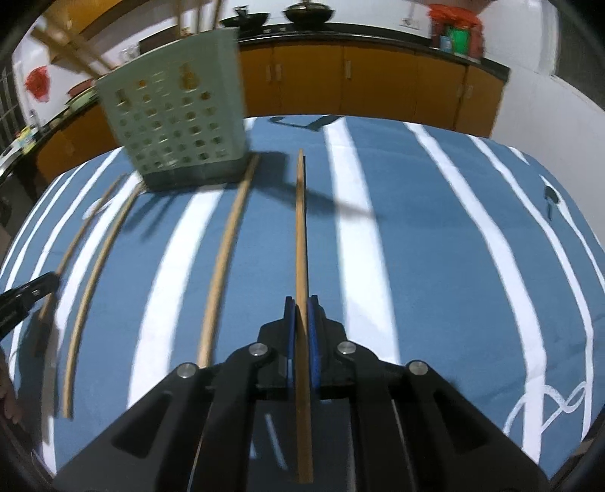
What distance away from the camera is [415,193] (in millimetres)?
199

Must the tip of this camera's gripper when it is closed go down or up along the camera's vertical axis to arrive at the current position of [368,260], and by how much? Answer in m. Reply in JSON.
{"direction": "up", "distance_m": 0.027}

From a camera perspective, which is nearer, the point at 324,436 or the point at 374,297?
the point at 324,436

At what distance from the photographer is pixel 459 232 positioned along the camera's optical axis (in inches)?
6.54

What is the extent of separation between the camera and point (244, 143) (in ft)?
0.679

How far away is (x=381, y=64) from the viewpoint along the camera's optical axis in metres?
0.952

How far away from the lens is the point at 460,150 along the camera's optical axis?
0.267 metres

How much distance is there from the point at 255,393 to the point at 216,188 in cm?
19.3

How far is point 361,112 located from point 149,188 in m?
1.371

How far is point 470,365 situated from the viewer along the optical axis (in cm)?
10.1

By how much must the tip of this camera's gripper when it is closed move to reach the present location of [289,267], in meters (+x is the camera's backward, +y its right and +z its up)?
(-0.023, -0.009, 0.023)

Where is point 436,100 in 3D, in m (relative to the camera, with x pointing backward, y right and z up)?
(-1.073, 0.863, 0.927)

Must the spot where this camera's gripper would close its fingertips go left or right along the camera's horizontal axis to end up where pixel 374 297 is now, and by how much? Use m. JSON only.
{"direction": "right", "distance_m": 0.044}

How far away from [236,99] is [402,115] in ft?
4.716

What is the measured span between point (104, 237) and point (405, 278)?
0.281 meters

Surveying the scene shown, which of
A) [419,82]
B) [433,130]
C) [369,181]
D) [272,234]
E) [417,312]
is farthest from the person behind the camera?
[419,82]

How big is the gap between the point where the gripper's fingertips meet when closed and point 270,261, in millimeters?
44

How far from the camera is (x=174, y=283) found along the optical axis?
0.147 m

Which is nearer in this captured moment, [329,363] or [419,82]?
[329,363]

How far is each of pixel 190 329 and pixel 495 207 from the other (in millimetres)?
305

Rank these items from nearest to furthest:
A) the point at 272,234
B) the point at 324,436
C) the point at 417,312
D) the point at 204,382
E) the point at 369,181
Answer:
the point at 204,382, the point at 324,436, the point at 417,312, the point at 272,234, the point at 369,181

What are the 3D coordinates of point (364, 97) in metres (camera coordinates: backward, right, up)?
(-1.141, 0.378, 0.886)

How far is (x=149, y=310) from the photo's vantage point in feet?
0.437

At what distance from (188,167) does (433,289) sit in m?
0.236

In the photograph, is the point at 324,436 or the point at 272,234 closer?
the point at 324,436

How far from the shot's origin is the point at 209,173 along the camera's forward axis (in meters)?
0.210

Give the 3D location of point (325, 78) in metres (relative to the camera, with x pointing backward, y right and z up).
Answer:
(-1.061, 0.140, 0.953)
